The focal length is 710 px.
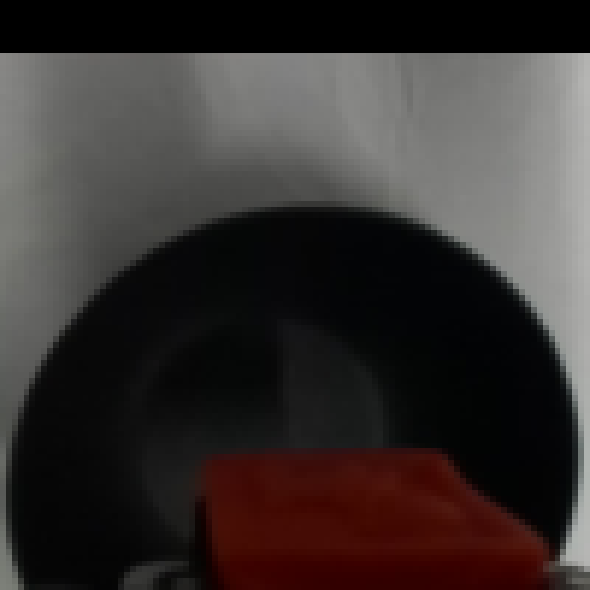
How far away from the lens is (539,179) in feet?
0.913

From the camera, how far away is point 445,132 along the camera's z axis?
270mm

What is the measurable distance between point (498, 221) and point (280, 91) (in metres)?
0.090

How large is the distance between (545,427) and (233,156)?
0.135 metres

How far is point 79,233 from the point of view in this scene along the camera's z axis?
246 millimetres

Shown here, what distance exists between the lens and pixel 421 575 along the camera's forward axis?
4.38 inches

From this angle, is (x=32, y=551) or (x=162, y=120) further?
(x=162, y=120)

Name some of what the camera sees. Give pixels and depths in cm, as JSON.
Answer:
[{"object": "round glossy black bowl", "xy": [292, 392], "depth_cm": 26.1}, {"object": "red cube", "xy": [380, 587], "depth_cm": 11.0}]

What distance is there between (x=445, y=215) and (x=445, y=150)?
0.022 metres

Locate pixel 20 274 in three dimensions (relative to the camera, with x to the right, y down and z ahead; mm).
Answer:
(-94, -8, 242)

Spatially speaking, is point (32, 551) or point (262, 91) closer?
point (32, 551)

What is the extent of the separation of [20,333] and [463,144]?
0.551ft

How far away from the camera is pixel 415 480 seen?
139 millimetres

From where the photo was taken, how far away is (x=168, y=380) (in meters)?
0.251

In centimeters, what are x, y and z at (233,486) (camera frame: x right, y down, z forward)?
(-1.2, 3.7, 13.3)

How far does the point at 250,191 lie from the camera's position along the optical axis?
0.843 ft

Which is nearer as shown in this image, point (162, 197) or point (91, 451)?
point (91, 451)

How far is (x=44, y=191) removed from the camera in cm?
24.3
